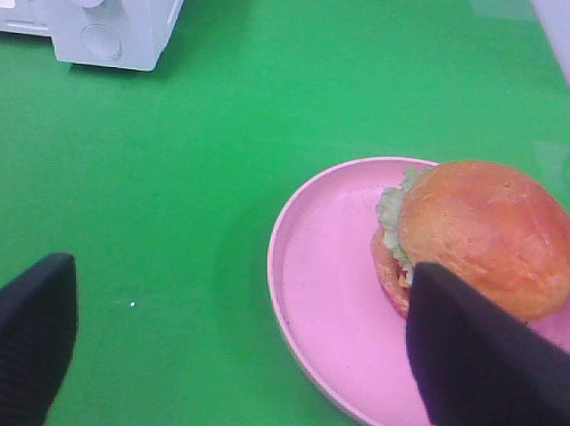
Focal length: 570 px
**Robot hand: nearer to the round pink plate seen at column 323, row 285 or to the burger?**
the burger

